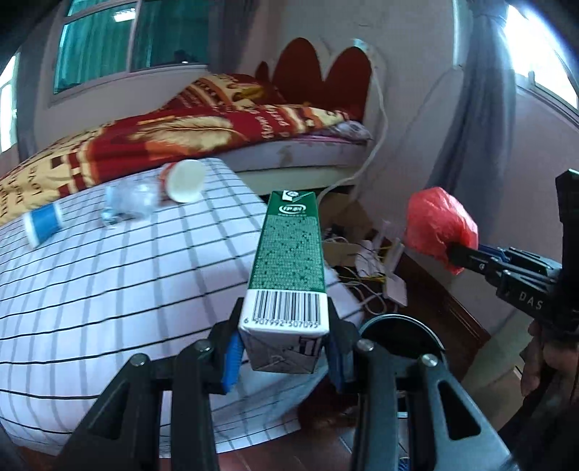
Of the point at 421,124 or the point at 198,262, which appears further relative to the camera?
the point at 421,124

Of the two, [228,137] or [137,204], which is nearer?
[137,204]

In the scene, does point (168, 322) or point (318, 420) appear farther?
point (318, 420)

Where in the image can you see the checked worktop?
(108, 290)

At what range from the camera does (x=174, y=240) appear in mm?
258

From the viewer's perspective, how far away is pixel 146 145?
1.492ft

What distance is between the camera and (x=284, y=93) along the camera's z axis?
125.2 centimetres

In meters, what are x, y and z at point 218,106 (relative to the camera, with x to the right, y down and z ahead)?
(-0.326, -0.713, 0.926)

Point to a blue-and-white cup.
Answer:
[41,224]

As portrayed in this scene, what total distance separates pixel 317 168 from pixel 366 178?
32.8 centimetres

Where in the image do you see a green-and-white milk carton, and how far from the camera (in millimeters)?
[289, 261], 118 millimeters

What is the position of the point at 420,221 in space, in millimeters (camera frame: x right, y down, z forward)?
(114, -22, 157)

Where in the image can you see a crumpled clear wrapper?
(130, 203)

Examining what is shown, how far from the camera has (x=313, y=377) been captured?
240 mm

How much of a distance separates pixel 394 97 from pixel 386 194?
465mm

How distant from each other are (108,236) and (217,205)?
181mm

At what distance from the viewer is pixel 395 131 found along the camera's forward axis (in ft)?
2.55

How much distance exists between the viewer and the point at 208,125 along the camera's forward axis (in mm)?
548

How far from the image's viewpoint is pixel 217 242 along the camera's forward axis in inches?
10.21

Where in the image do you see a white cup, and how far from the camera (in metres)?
[184, 181], 0.319 metres

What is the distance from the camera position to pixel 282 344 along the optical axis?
0.10m

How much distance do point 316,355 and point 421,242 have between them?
125 mm
